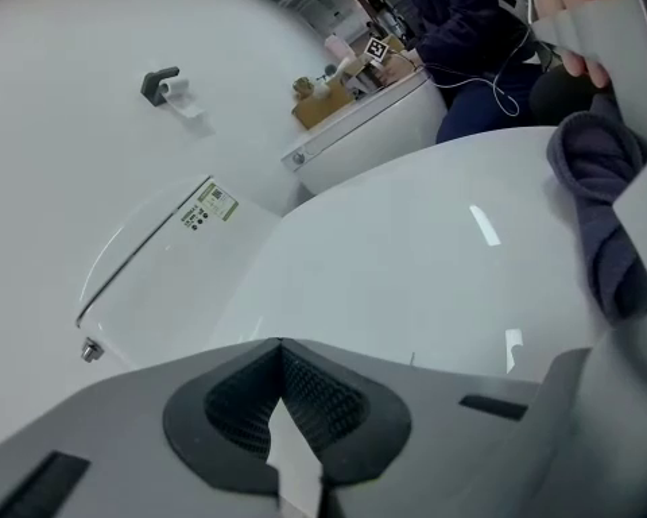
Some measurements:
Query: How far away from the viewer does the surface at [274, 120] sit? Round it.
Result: approximately 97 cm
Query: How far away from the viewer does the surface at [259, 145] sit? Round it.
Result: approximately 85 cm
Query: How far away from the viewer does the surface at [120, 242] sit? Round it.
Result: approximately 22 cm
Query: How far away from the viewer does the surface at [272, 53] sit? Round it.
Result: approximately 114 cm
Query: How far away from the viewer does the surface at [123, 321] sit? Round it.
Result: approximately 19 cm
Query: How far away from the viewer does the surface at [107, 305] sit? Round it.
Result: approximately 18 cm
